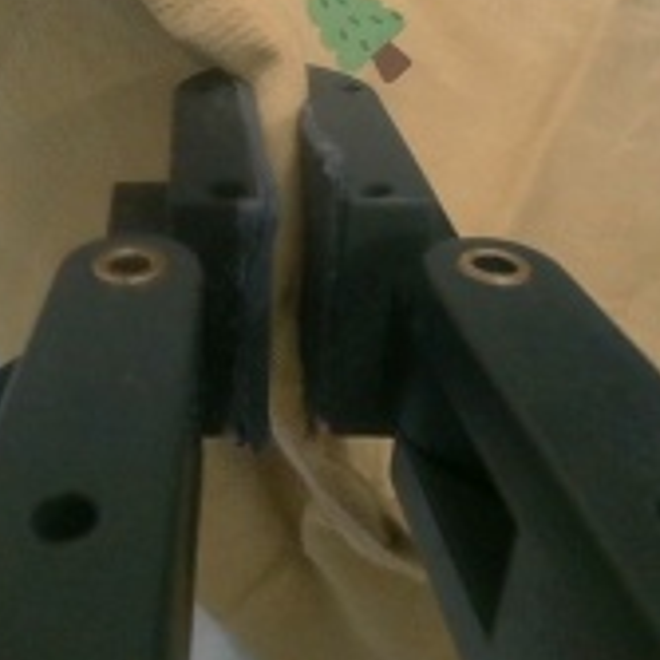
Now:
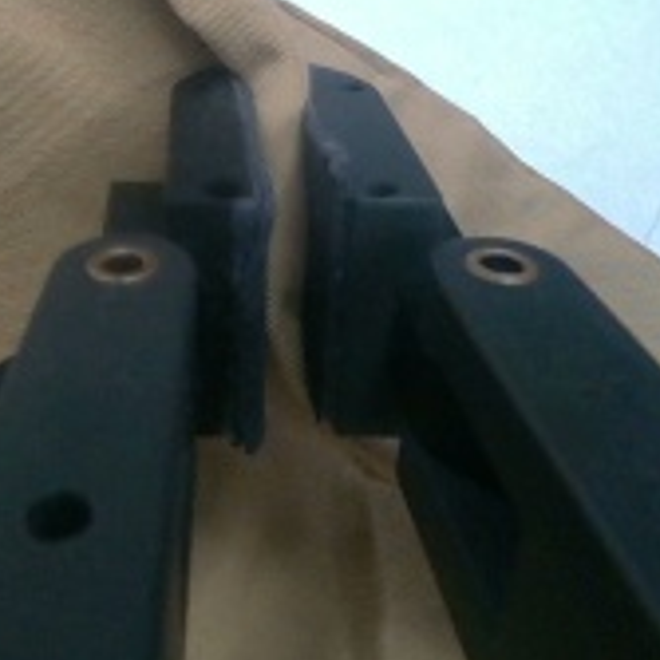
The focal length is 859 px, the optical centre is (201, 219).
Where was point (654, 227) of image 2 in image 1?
out of view
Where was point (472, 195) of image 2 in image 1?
out of view
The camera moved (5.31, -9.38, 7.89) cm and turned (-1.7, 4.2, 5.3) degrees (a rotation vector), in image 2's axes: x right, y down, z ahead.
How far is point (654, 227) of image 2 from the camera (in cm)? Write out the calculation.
Match in image 1: out of view, so can't triangulate
Depth ≈ 19.3 cm
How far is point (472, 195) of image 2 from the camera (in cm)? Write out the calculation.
Match in image 1: out of view, so can't triangulate
Depth ≈ 18.0 cm
